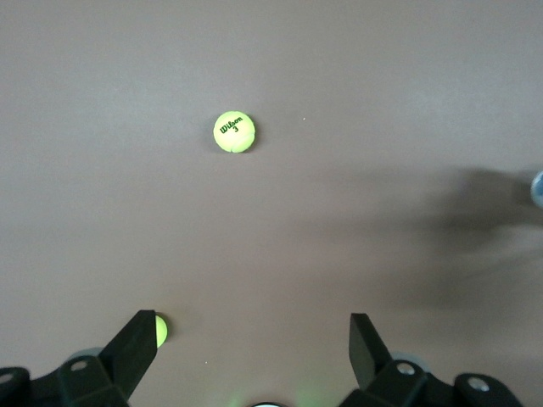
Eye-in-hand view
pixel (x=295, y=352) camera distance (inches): 26.7
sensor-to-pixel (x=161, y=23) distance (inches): 21.7
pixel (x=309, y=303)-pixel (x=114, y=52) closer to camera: pixel (x=114, y=52)
